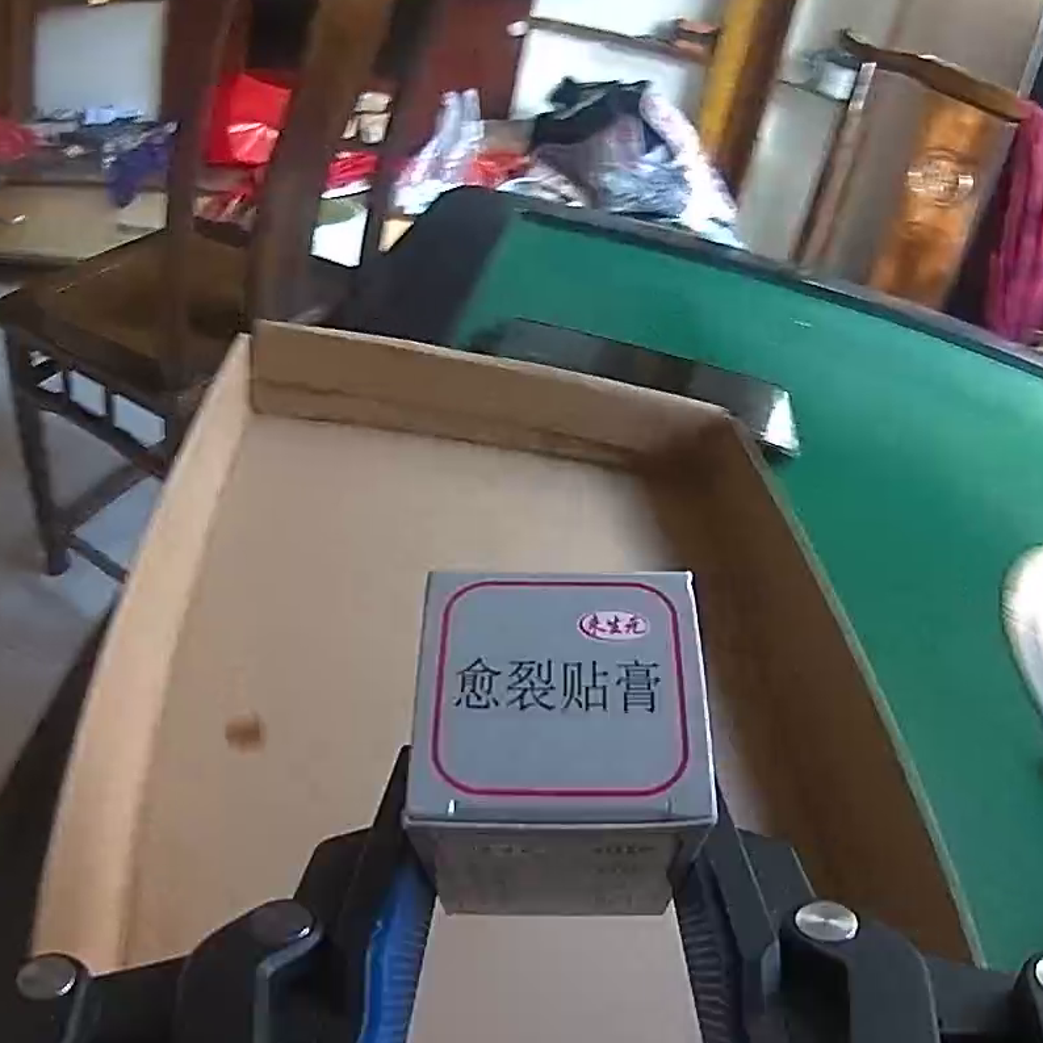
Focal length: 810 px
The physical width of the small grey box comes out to 1.3 inches.
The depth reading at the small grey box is 3.4 inches.
